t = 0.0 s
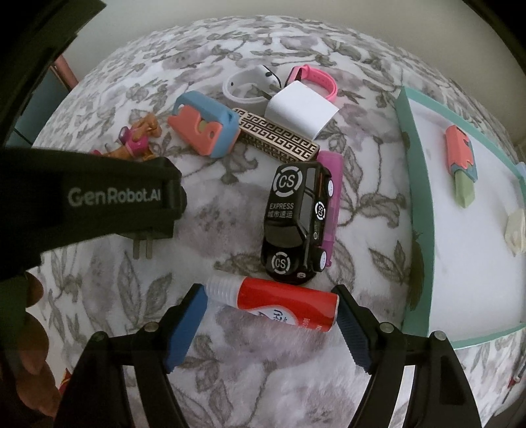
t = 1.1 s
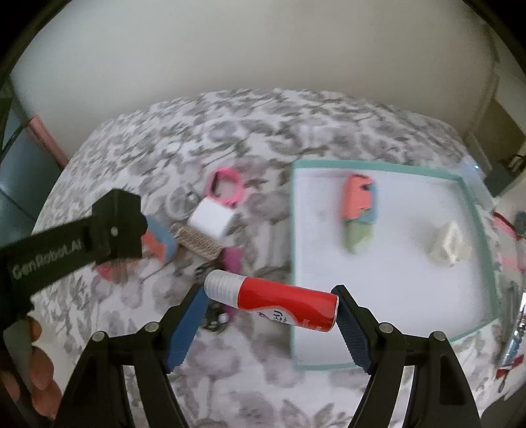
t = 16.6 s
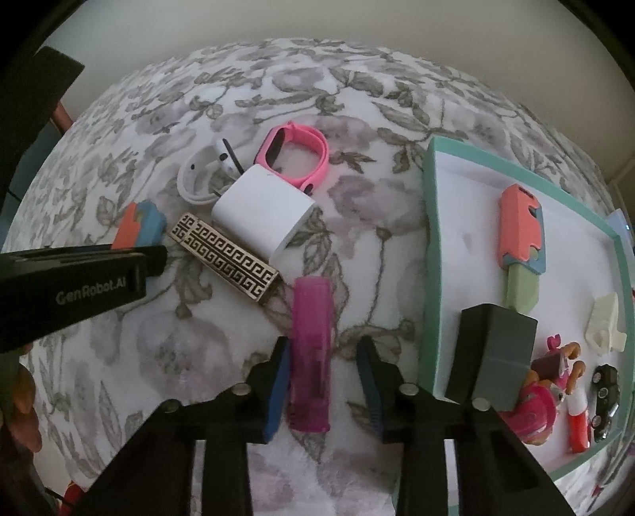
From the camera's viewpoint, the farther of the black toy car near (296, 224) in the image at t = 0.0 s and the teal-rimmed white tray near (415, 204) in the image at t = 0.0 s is the teal-rimmed white tray.
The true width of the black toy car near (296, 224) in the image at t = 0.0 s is 3.3 centimeters.
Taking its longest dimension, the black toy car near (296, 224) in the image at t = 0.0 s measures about 6.5 centimeters.
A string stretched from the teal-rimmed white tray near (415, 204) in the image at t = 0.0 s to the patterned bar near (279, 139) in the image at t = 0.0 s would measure 11.2 centimeters.
